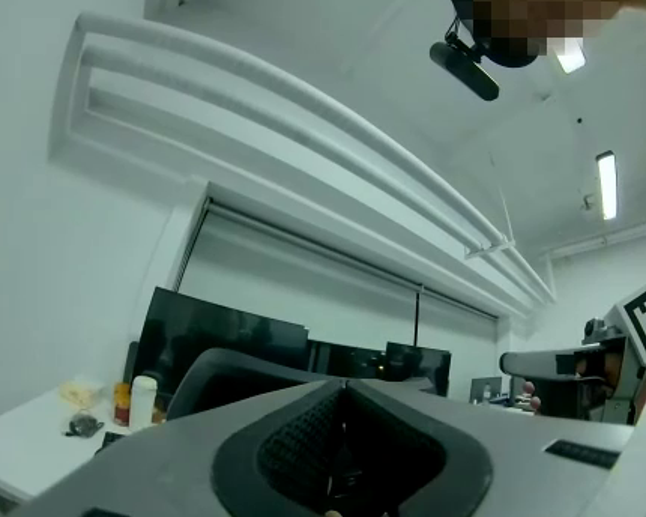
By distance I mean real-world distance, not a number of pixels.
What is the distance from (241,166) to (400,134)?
4.697ft

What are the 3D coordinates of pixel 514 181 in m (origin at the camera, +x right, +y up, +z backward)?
(2.283, 0.966, -2.144)

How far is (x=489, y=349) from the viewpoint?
7.449 feet

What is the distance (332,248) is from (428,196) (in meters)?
0.930

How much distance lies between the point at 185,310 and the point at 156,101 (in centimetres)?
104.5

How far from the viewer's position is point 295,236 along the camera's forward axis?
139.7cm

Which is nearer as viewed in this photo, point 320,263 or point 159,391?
point 159,391

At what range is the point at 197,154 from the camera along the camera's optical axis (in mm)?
1059

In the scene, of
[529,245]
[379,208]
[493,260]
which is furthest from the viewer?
[529,245]

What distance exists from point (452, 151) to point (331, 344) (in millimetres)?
2293

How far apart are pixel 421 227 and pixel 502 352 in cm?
222.5

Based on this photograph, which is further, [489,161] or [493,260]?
[489,161]

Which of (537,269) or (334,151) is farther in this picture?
(537,269)

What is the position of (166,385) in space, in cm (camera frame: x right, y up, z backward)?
(-53.9, -42.2, -62.4)

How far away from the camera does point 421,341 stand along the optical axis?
67.96 inches

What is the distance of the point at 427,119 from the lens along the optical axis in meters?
1.889

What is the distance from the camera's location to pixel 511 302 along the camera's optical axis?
2333 millimetres

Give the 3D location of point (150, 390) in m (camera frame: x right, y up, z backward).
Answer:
(-0.537, -0.397, -0.547)

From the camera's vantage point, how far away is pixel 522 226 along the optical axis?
8.827 feet

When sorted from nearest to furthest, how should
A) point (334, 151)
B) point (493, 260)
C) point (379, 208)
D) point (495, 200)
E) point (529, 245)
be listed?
1. point (334, 151)
2. point (379, 208)
3. point (493, 260)
4. point (495, 200)
5. point (529, 245)

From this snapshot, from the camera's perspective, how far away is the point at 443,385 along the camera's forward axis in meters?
1.193

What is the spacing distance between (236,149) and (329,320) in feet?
3.698

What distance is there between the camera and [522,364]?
167mm
